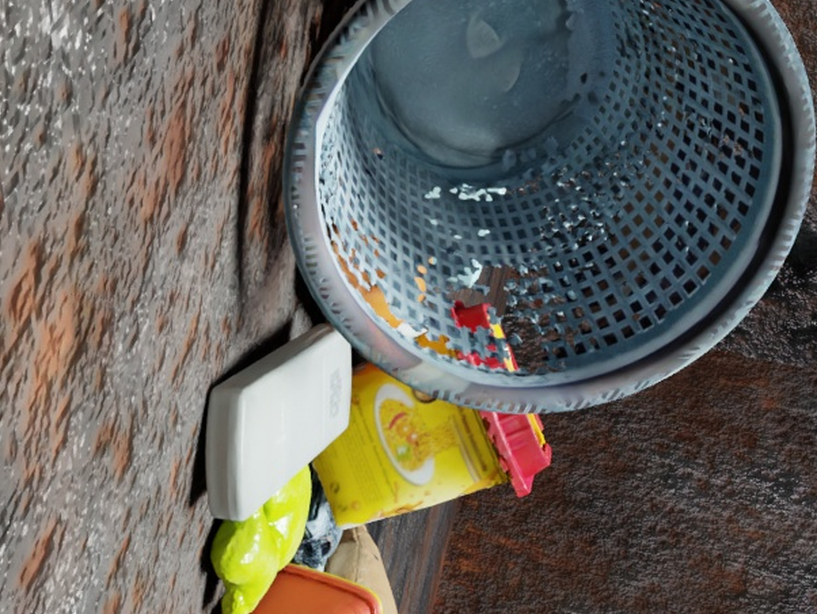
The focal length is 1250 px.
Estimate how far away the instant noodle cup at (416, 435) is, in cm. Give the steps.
Edges: (312, 464), (550, 462)
Physical size across the line of sight ~ 14.0 cm
Size in the image = sqrt((550 - 312)**2 + (464 - 462)**2) = 238 px
Depth = focal length * physical size / size in the image = 1250 * 14.0 / 238 = 73.5 cm
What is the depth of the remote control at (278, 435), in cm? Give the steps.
Edges: (206, 480), (351, 351)
Physical size across the line of sight ~ 9.2 cm
Size in the image = sqrt((351 - 206)**2 + (480 - 351)**2) = 194 px
Depth = focal length * physical size / size in the image = 1250 * 9.2 / 194 = 59.3 cm
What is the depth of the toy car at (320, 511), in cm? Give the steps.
Edges: (313, 463), (293, 562)
Physical size across the line of sight ~ 6.4 cm
Size in the image = sqrt((313 - 293)**2 + (562 - 463)**2) = 101 px
Depth = focal length * physical size / size in the image = 1250 * 6.4 / 101 = 79.2 cm
